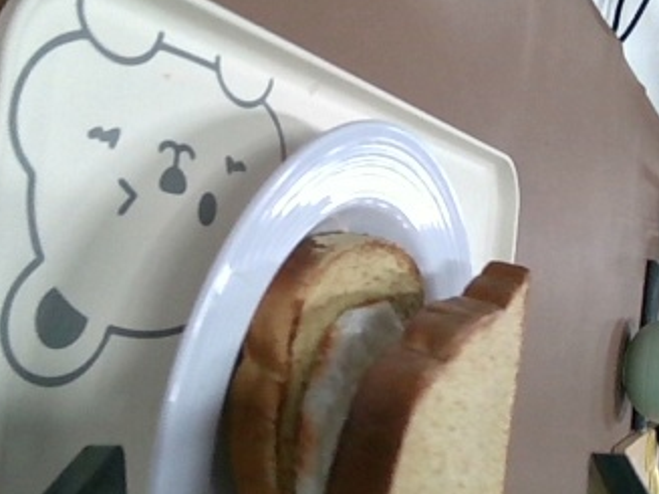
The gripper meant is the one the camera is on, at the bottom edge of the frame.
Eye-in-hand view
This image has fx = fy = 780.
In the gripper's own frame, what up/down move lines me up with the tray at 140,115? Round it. In gripper coordinates, the vertical correction needed to align with the tray at 140,115 is 8 cm up.
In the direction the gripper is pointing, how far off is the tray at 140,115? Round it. The tray at 140,115 lies ahead of the gripper tips, along the gripper axis, by 7 cm.
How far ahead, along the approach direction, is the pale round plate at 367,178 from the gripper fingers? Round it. Depth-wise, along the approach, the pale round plate at 367,178 lies in front of the fingers by 13 cm.
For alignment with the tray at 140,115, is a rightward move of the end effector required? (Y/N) N.
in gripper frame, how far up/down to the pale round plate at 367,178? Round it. The TCP, moving up or down in the gripper's own frame to center on the pale round plate at 367,178, needs to go 6 cm up.
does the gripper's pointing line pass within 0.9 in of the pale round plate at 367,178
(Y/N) N.
